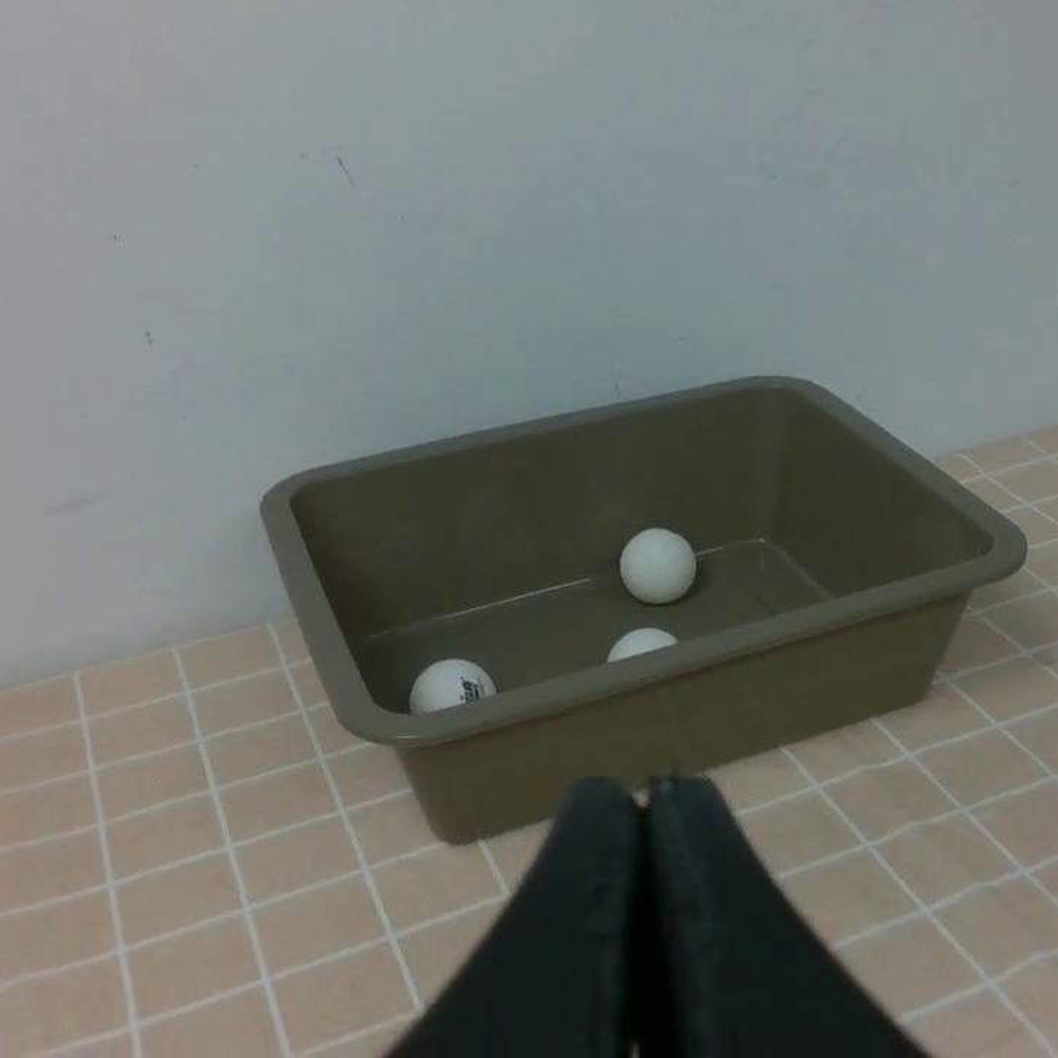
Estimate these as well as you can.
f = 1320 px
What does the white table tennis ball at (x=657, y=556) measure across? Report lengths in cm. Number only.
4.1
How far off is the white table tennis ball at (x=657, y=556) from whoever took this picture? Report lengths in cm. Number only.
69.6
